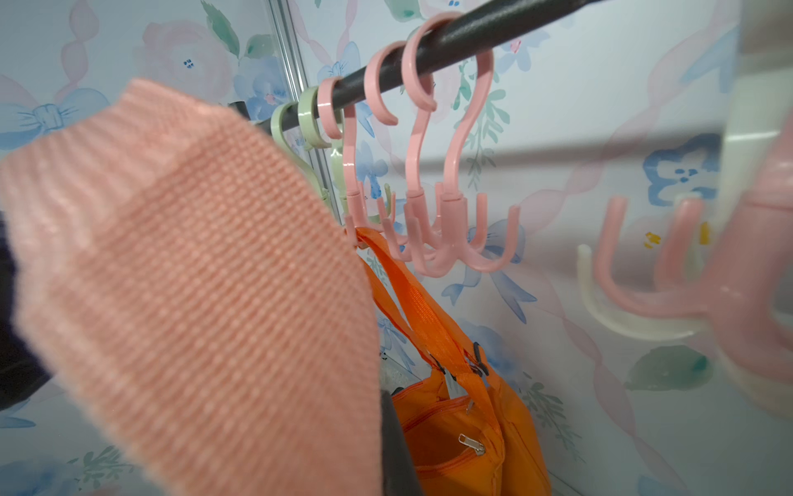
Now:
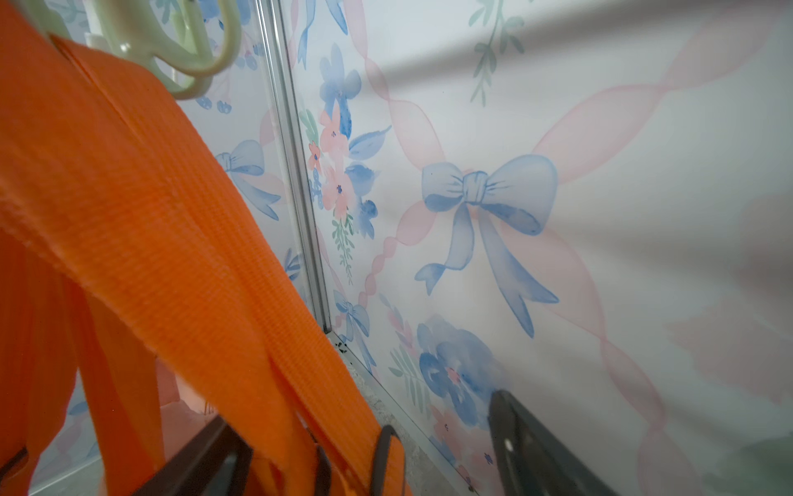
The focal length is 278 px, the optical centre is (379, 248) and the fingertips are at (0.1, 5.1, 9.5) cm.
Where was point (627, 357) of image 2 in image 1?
[577, 326]
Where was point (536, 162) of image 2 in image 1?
[512, 223]
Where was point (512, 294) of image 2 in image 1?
[510, 298]
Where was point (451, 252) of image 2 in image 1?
[466, 276]
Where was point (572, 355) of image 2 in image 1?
[549, 330]
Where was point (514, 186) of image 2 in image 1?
[501, 236]
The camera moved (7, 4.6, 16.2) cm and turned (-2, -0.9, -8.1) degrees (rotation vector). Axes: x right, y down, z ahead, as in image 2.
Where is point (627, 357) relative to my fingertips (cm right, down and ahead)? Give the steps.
Same point in image 1: (577, 326)
Lens distortion: small
Without the rotation = (577, 326) rotated by (2, 0.9, 8.1) degrees = (569, 344)
Disparity in x = 569 - 627 = -58 px
Pixels from centre = 569 - 379 = 190 px
Depth = (focal length × move right - pixels from centre × move ahead) / disparity = (278 × 7 - 190 × 16.2) / (-58) = (1946 - 3078) / (-58) = -1132 / (-58) = 19.5 cm
Right of the camera ≈ 17.5 cm
Down from the camera ≈ 7.2 cm
Offset = (right, down, depth) - fingertips = (17.5, 7.2, 19.5) - (0.1, 5.1, 9.5) = (17.4, 2.1, 10.0) cm
Between the fingers? no
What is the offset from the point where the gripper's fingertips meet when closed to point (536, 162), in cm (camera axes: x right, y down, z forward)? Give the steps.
Same point in image 1: (512, 223)
Lens distortion: small
Without the rotation = (512, 223) rotated by (2, 0.9, 8.1) degrees = (521, 233)
Disparity in y = 233 - 162 = 71 px
Pixels from centre = 233 - 248 = -15 px
Depth = (focal length × move down - pixels from centre × move ahead) / disparity = (278 × 4.6 - (-15) × 16.2) / 71 = (1278.8 - (-243)) / 71 = 1521.8 / 71 = 21.4 cm
Right of the camera ≈ 12.2 cm
Down from the camera ≈ -6.2 cm
Offset = (right, down, depth) - fingertips = (12.2, -6.2, 21.4) - (0.1, 5.1, 9.5) = (12.1, -11.3, 11.9) cm
Between the fingers? no
